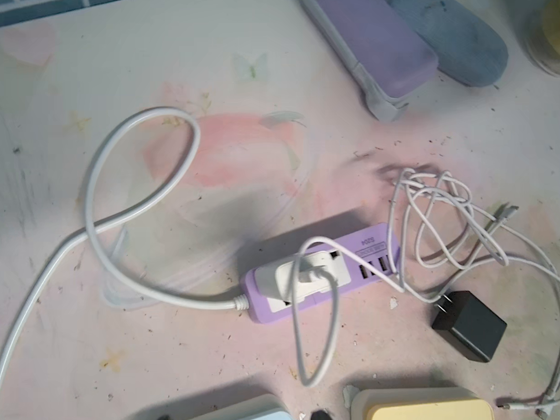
(1) please estimate depth for pixel (x=196, y=104)
Solution: approximately 12.9 inches
(2) What's the camera's distance to pixel (x=147, y=405)?
Solution: approximately 9.6 inches
(3) Depth of pixel (x=127, y=298) from the viewer?
Solution: approximately 10.3 inches
(4) If you measured straight from pixel (x=396, y=59) to pixel (x=127, y=298) with a ruler, what would you get?
Solution: approximately 13.8 inches
(5) What's the z-distance of pixel (x=396, y=59) from the camera?
Solution: approximately 13.9 inches
